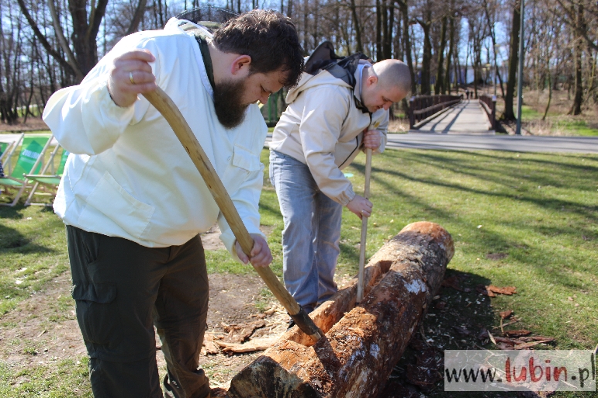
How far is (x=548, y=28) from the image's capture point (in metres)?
29.5

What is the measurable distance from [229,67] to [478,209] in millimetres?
5263

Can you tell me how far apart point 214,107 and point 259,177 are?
0.49 m

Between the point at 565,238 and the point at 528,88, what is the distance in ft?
139

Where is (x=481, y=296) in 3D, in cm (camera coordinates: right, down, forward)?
(155, 83, 395)

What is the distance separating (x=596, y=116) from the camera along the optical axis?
21111 mm

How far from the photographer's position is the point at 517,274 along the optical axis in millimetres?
4322

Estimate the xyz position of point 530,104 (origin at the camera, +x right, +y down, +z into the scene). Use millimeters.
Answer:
(17415, -7108, 34777)

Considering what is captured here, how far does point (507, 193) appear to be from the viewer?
708 centimetres

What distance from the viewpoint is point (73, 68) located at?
854cm

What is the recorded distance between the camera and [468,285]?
13.7 feet

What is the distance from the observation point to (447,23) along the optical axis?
3281 cm

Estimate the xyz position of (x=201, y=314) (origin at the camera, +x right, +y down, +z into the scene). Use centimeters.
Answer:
(-53, 62, 249)

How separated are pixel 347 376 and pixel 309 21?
27.2 metres

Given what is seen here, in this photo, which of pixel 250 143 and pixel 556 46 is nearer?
pixel 250 143

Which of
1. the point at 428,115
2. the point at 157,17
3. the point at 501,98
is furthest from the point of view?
the point at 501,98

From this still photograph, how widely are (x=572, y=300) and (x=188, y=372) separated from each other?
310 centimetres

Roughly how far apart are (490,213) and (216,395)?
4703mm

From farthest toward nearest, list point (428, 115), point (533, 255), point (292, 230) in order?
point (428, 115) > point (533, 255) > point (292, 230)

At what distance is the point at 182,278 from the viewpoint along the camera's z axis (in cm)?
233

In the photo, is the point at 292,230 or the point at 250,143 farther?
the point at 292,230

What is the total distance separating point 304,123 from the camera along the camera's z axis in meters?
3.10

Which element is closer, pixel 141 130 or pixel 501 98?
pixel 141 130
